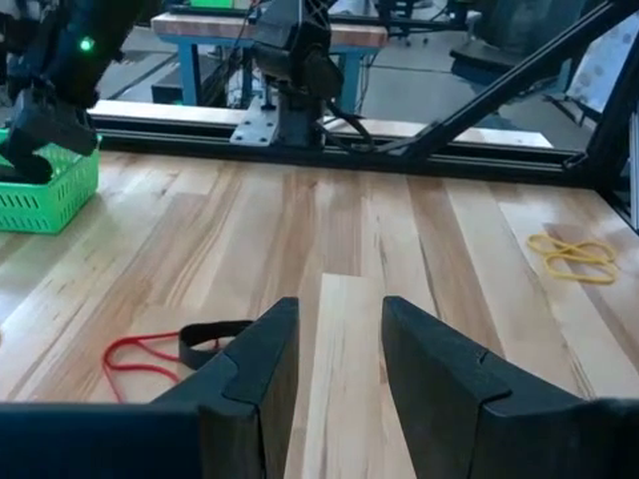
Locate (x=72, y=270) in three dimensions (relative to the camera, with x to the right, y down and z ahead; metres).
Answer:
(-0.204, 0.026, 0.348)

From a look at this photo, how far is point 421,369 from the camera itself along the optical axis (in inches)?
3.14

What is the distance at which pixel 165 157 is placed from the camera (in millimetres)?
531

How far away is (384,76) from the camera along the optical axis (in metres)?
3.602

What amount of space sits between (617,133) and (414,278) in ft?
1.040

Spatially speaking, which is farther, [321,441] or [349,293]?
[349,293]

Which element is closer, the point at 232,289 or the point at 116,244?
the point at 232,289

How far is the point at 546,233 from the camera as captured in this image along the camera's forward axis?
437 mm

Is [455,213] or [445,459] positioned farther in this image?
[455,213]

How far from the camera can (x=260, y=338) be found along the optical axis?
0.258ft

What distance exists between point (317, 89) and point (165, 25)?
47.85 inches

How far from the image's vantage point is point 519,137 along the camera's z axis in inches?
24.85

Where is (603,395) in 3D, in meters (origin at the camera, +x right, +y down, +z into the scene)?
(0.182, 0.100, 0.279)

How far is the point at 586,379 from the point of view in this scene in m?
0.288

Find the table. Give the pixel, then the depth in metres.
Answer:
(336,313), 0.326 metres

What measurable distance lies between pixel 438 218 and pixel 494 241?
0.192 feet

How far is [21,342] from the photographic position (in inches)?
11.17

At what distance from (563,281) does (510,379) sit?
360mm
